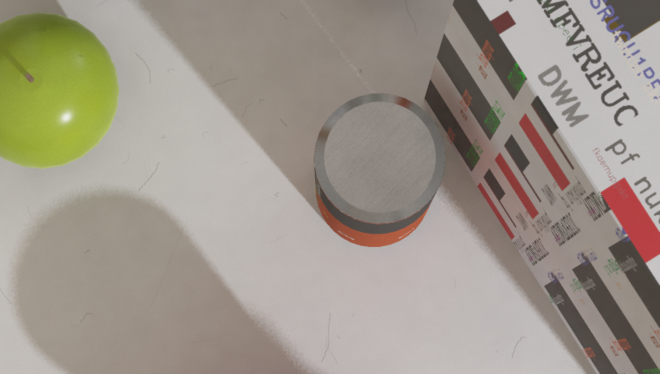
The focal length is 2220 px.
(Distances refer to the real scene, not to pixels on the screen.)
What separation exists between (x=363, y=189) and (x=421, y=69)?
0.154 metres

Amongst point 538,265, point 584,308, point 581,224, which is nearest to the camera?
point 581,224

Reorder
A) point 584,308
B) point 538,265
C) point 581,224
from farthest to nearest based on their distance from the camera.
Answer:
point 538,265
point 584,308
point 581,224

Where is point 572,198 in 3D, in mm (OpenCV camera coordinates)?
(86, 4, 786)

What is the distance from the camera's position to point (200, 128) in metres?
1.027

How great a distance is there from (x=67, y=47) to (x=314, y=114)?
12.5 cm

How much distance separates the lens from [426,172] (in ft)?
2.920

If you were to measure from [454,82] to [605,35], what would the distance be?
163mm

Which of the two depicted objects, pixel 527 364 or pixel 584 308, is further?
pixel 527 364

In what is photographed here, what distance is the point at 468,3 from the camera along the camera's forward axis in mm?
751

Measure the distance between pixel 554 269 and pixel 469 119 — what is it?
0.255 feet

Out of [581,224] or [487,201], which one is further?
[487,201]

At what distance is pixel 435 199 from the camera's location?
1.024 m

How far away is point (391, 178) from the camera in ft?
2.919

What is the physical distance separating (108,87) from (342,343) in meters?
0.159

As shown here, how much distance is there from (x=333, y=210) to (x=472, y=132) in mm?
68

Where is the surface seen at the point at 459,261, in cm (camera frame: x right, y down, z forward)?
(6.0, 3.4, 102.1)

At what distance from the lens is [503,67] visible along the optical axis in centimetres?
76.0

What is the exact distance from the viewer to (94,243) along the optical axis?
3.351 feet

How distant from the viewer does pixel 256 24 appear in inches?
40.62

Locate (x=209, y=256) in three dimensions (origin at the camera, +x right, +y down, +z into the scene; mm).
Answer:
(-55, 32, 1021)

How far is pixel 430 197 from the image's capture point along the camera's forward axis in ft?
2.928

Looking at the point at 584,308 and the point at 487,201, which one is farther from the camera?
the point at 487,201
